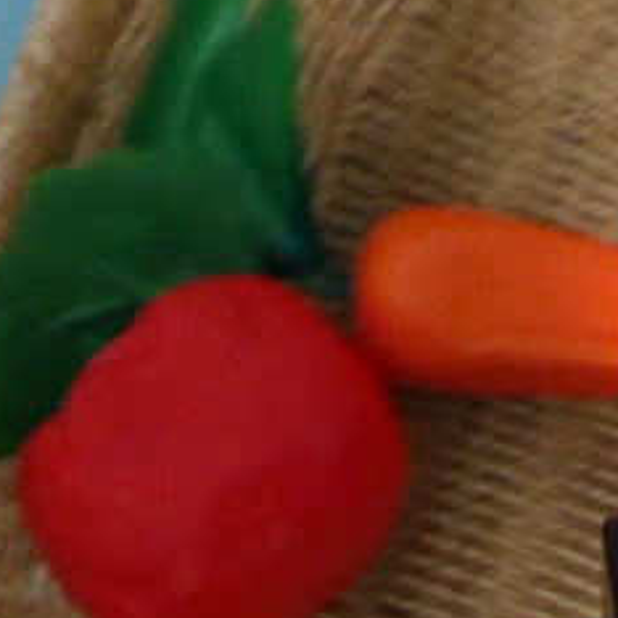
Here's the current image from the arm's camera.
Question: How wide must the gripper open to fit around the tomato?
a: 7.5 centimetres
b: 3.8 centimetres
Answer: a

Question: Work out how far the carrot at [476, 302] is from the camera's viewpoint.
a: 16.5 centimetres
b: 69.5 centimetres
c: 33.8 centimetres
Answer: c

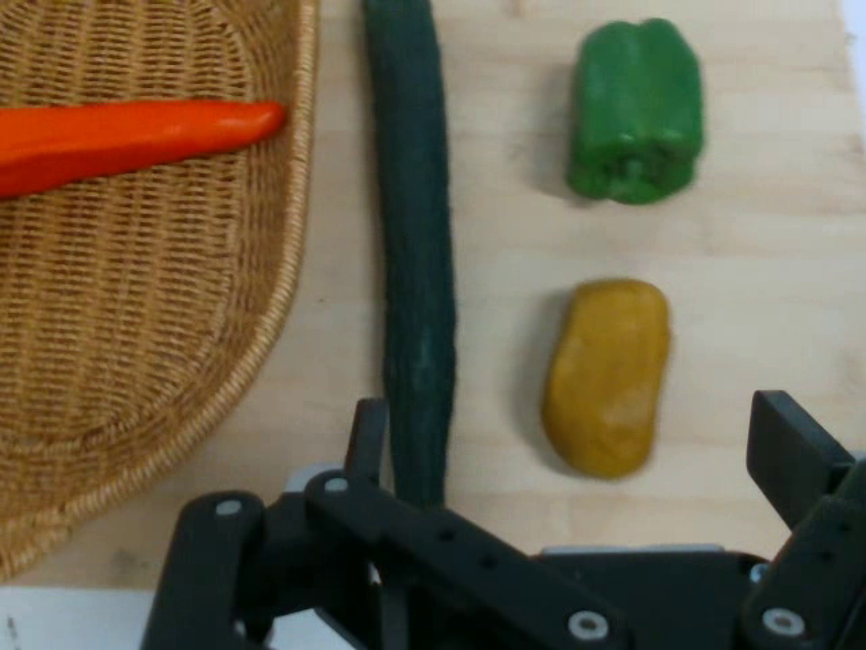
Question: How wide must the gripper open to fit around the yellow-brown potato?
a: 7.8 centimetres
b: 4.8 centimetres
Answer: b

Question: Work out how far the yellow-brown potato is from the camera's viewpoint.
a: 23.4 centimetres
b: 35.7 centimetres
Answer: b

